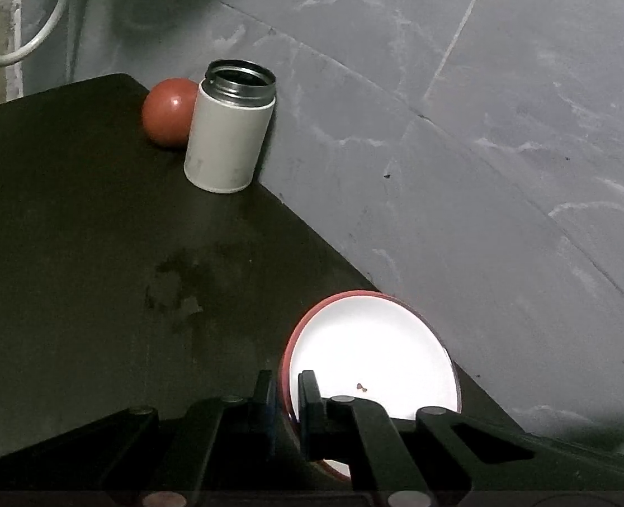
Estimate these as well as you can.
Do you have the grey marbled tile wall in sight? Answer yes or no.
yes
Give the pixel coordinates of the dark tabletop.
(4, 260)
